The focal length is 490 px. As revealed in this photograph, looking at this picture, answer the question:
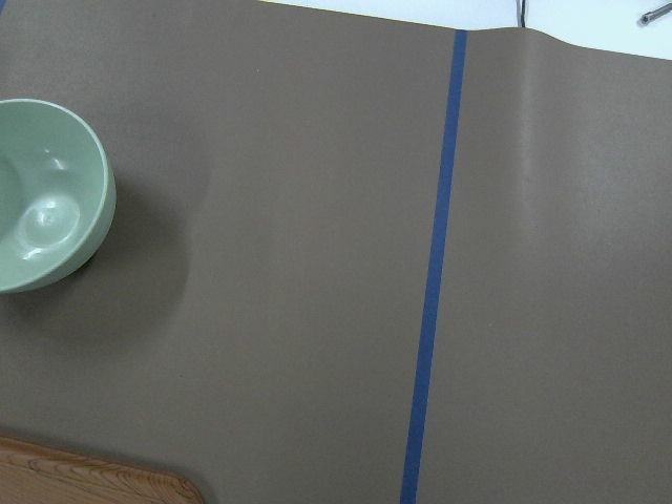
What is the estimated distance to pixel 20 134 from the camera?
1.124 ft

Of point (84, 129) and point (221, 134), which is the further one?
point (221, 134)

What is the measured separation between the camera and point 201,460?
12.50 inches

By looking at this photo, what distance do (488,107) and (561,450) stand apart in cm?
25.8

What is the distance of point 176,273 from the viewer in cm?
35.3

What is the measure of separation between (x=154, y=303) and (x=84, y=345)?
0.054m

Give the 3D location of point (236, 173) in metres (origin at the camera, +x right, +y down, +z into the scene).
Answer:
(-0.077, -0.062, 0.375)

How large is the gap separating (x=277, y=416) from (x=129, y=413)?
0.099m

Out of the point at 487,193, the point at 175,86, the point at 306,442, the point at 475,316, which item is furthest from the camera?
the point at 175,86

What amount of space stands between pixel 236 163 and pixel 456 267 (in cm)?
18.4

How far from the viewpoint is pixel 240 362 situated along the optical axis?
1.100 feet

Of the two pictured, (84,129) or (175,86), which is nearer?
(84,129)

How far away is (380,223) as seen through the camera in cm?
36.4

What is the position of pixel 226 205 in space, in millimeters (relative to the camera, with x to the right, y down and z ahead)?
(-83, -37, 368)

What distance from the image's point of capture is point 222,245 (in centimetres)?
35.9

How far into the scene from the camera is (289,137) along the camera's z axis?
384 mm

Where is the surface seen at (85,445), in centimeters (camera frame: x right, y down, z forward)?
(-16.4, 12.5, 31.9)

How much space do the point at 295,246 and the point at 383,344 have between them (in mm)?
95

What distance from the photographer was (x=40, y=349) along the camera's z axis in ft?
1.105

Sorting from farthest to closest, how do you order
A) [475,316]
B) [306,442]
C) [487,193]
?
[487,193] > [475,316] > [306,442]

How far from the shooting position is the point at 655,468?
31.7 cm

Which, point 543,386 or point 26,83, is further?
point 26,83

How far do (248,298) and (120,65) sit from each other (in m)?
0.227
